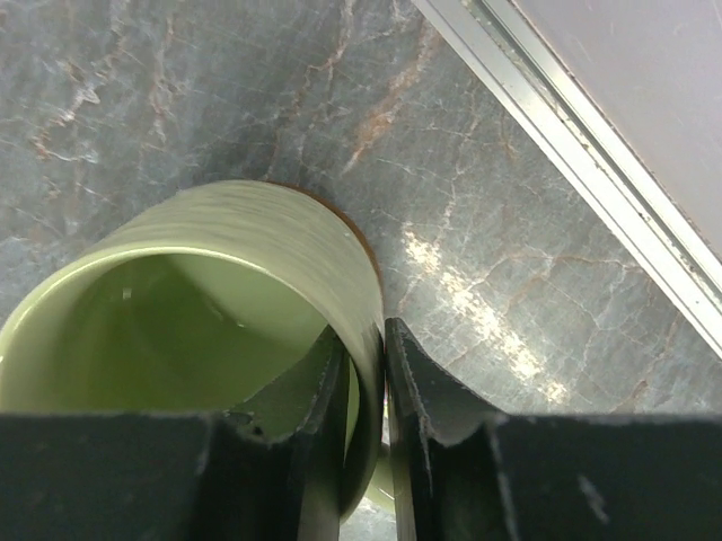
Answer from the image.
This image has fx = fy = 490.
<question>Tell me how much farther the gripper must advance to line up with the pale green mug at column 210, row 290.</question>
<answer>That'd be 0.022 m.</answer>
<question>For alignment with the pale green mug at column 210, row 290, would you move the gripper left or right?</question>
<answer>Pretty sure it's left.</answer>
